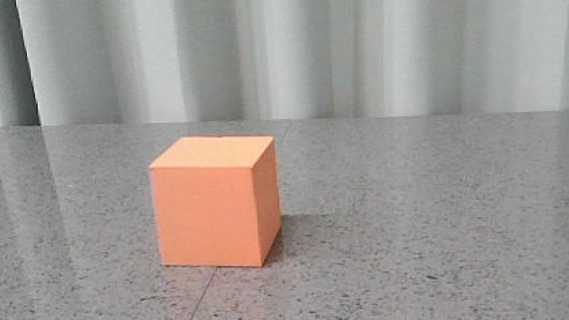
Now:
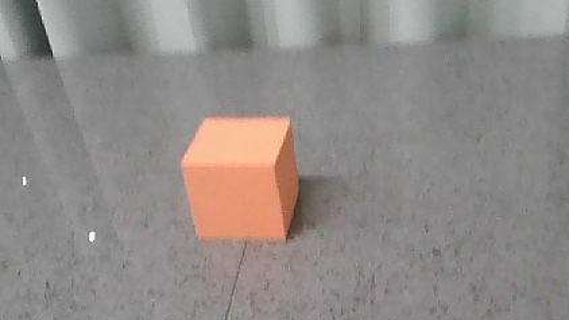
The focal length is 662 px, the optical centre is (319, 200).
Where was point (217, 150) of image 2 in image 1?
[189, 161]
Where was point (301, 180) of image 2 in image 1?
[284, 216]
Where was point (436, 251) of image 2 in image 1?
[431, 277]
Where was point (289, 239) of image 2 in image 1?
[265, 266]
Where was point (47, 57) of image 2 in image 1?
[35, 125]
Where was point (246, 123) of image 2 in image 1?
[224, 143]
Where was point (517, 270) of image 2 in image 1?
[525, 294]
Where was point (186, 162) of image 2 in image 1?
[153, 169]
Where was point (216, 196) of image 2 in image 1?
[184, 210]
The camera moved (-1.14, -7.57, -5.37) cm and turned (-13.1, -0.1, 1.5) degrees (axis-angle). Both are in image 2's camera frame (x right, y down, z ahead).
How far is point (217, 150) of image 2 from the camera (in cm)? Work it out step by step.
In image 1: (189, 161)
Lens distortion: small
Corrected for the turn = (189, 161) rotated by (13.1, 0.1, -1.5) degrees = (182, 8)
Disparity in y = 8 − 150 = -142 px
Pixels from centre = 8 − 200 = -192 px
Depth = (focal length × move down − pixels from centre × move ahead) ÷ disparity = (662 × (-7.57) − (-192) × (-5.37)) ÷ (-142) = (-5011.34 − 1031.04) ÷ (-142) = -6042.38 ÷ (-142) = 42.6 cm
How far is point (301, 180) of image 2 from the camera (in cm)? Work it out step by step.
In image 1: (284, 216)
Lens distortion: small
Corrected for the turn = (284, 216) rotated by (13.1, 0.1, -1.5) degrees = (283, 64)
Disparity in y = 64 − 180 = -116 px
Pixels from centre = 64 − 200 = -136 px
Depth = (focal length × move down − pixels from centre × move ahead) ÷ disparity = (662 × (-7.57) − (-136) × (-5.37)) ÷ (-116) = (-5011.34 − 730.32) ÷ (-116) = -5741.66 ÷ (-116) = 49.5 cm
